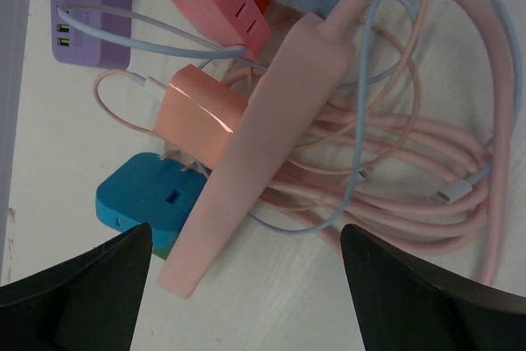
If someone blew on the purple USB block located at (74, 47) from the side facing away from the middle of the photo, which way would it drift in the image, right or left?
(A) left
(B) right
(B) right
Two claims: the pink power strip located at (218, 4) is to the left of the purple USB block located at (74, 47), or the pink power strip located at (218, 4) is to the right of the purple USB block located at (74, 47), from the camera's view. Which direction appears in the true claim: right or left?
(A) right
(B) left
(A) right
Relative to the purple USB block located at (74, 47), does the pink power strip located at (218, 4) belong to the foreground or the background of the shot?
(A) the foreground
(B) the background
(A) the foreground
From the camera's view, if a tape measure were pulled out from the gripper to reach the blue plug located at (152, 191), which way would it extend, right or left?
(A) left
(B) right
(A) left
Suppose a depth-based mist overlay is applied to the picture. Which of the pink power strip located at (218, 4) or the blue plug located at (152, 191) would be hidden more by the mist?
(A) the blue plug
(B) the pink power strip
(A) the blue plug
Would rotating the camera to the right push the blue plug located at (152, 191) further from the centre of view?
(A) yes
(B) no
(A) yes
